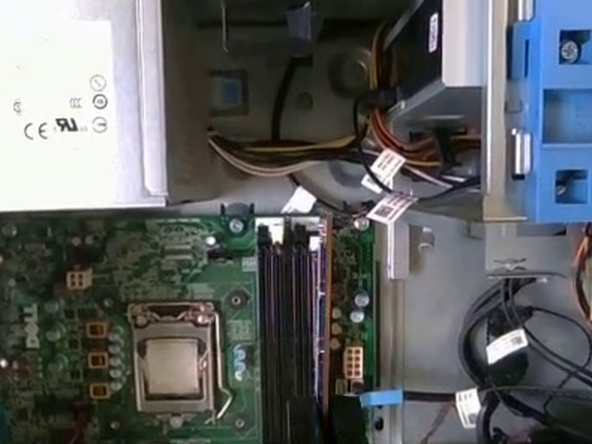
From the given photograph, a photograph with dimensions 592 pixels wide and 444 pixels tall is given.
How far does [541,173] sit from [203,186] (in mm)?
160

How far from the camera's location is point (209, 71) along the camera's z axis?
13.54 inches

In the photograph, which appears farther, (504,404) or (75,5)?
(504,404)

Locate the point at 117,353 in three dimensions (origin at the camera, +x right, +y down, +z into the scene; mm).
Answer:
(-106, 78, 344)

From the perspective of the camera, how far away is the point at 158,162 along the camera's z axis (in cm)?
19.8

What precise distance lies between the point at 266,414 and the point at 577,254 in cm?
19.3

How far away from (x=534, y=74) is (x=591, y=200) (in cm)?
4.4

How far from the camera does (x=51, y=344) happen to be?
0.344 meters

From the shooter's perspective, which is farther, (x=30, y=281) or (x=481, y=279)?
(x=481, y=279)

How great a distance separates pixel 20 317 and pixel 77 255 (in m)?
0.051

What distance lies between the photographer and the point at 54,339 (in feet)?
1.100

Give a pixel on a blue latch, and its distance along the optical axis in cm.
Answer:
[586, 86], 19.0 cm

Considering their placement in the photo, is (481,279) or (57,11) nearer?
(57,11)

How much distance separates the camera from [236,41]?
20.0 cm

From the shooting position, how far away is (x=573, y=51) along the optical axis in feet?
0.633

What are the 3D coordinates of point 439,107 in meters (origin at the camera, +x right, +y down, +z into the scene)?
(0.059, -0.047, 0.248)

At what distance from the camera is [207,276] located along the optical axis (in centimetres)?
34.4

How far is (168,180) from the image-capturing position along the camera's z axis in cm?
20.0
